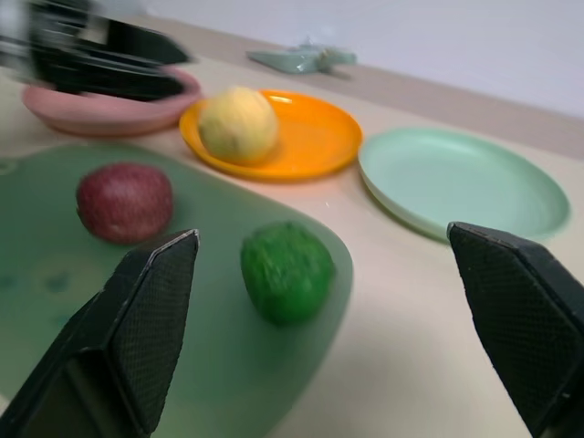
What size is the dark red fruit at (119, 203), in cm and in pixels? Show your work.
Real size: about 6.1 cm
Opposite edges: (77, 203), (172, 203)
Size in pixels = 172 - 77 = 95 px
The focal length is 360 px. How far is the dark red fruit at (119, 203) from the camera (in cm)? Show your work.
Depth = focal length * real size / size in pixels = 360 * 6.1 / 95 = 23.1 cm
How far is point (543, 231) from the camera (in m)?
0.294
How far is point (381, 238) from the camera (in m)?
0.294
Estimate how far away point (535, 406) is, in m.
0.067
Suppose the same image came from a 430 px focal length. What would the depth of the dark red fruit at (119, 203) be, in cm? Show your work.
Depth = focal length * real size / size in pixels = 430 * 6.1 / 95 = 27.6 cm
